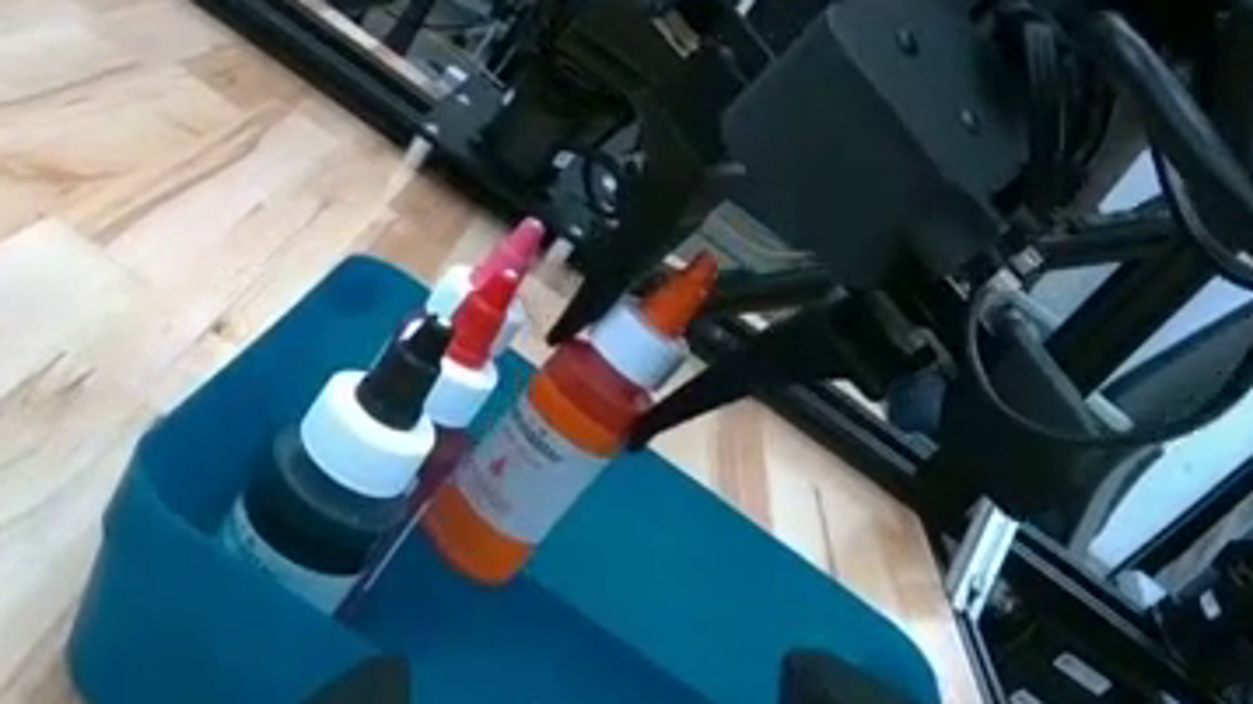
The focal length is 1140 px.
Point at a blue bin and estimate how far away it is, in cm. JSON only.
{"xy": [638, 642], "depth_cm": 43.8}
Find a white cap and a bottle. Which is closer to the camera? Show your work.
White cap: at (372, 453), depth: about 24.5 cm
Bottle: at (551, 446), depth: about 33.1 cm
Depths: 24.5 < 33.1
Answer: white cap
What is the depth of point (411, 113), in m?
0.719
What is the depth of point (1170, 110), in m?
0.196
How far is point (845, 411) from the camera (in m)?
0.797
